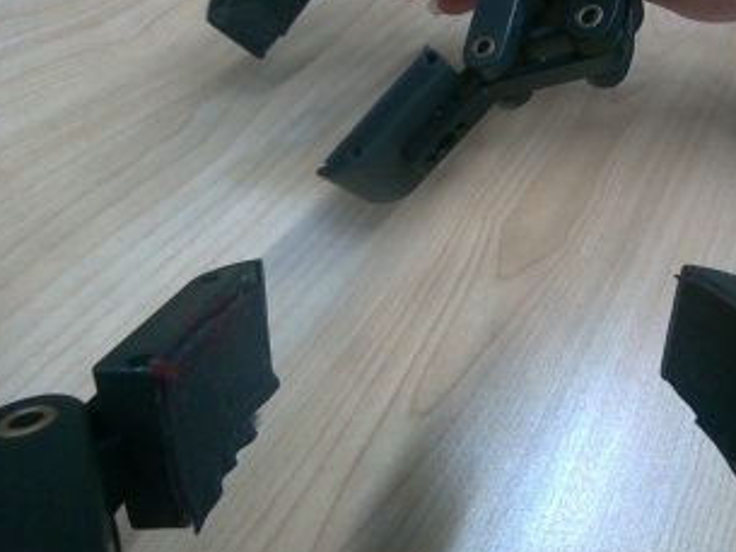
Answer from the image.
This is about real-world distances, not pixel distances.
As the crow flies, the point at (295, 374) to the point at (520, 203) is 4 inches.
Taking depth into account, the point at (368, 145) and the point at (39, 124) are 5 inches apart.
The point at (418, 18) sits 10 inches from the camera.
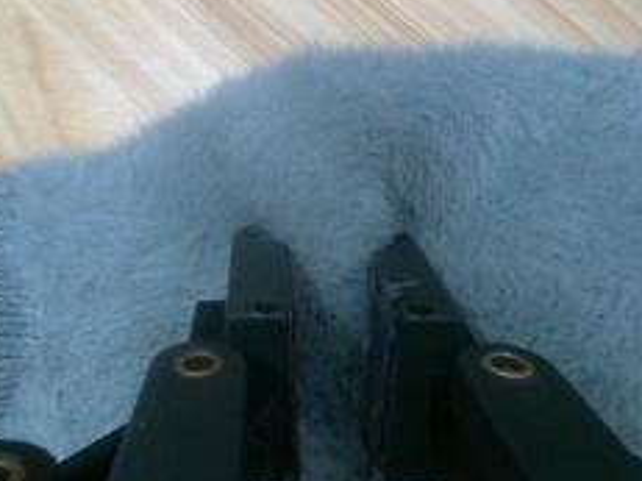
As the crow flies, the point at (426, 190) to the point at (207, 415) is 3 inches.
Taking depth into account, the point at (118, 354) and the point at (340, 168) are 2 inches apart.
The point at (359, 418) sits 4 inches from the camera.
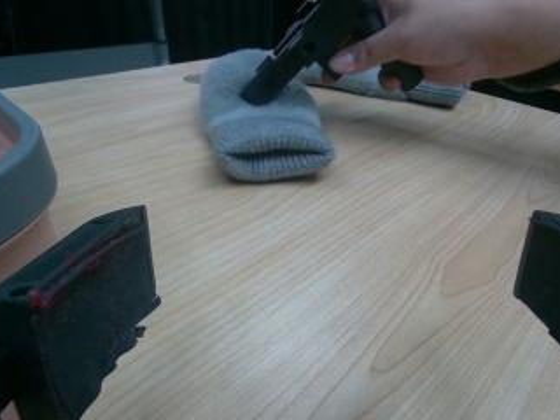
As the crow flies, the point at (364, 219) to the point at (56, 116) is 12 inches.
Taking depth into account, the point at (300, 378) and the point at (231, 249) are 3 inches apart.
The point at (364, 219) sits 9 inches from the camera.
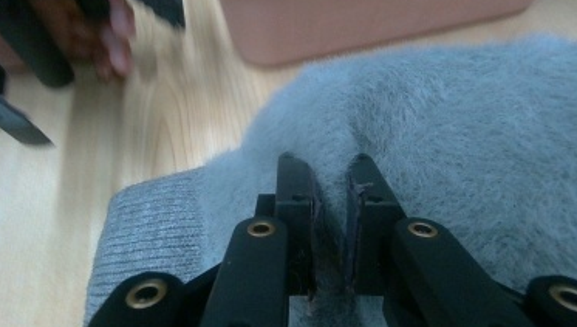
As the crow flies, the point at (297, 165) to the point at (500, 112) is 3 inches.
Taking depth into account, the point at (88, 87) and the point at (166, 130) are 3 inches apart.
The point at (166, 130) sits 9 inches from the camera.
